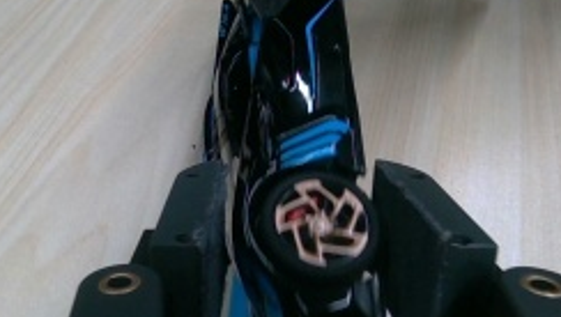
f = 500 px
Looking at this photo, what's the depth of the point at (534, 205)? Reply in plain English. The camera is 17.0 cm from the point at (534, 205).
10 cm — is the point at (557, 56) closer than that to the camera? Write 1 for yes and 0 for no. 0
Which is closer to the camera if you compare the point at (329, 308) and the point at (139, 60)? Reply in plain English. That's the point at (329, 308).
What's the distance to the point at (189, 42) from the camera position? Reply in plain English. 21.1 cm or so.
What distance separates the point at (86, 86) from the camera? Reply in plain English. Maybe 19.5 cm.
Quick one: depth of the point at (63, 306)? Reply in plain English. 14.3 cm from the camera.
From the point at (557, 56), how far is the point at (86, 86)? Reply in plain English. About 19.5 cm, straight-line.
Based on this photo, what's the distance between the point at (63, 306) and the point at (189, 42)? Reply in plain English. It comes to 11.8 cm.
